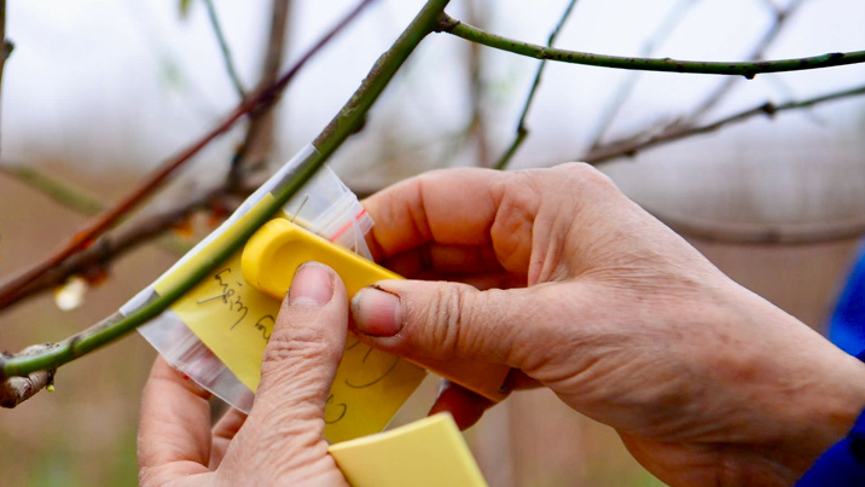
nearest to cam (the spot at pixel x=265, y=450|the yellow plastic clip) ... The spot at pixel x=265, y=450.
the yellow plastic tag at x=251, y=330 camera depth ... 32.6 centimetres.
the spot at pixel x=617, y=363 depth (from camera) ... 30.6 centimetres.
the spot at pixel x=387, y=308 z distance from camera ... 31.7 centimetres.
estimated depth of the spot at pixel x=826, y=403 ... 30.5 centimetres.
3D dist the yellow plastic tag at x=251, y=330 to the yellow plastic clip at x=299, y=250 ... 2.7 centimetres.
